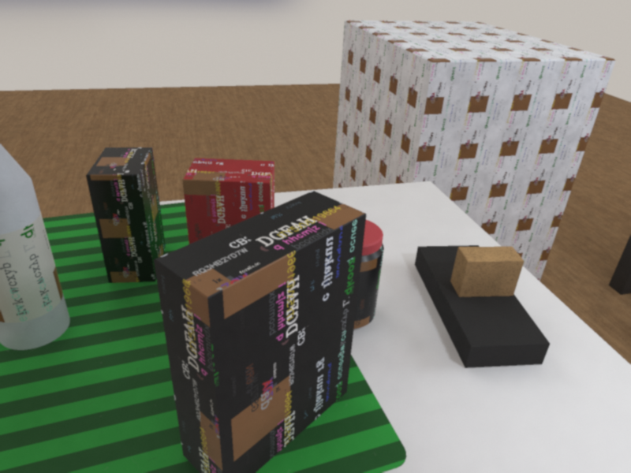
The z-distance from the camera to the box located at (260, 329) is 362mm.
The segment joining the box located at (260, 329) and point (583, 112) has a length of 1435mm.
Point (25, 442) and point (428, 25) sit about 1802mm from each other.
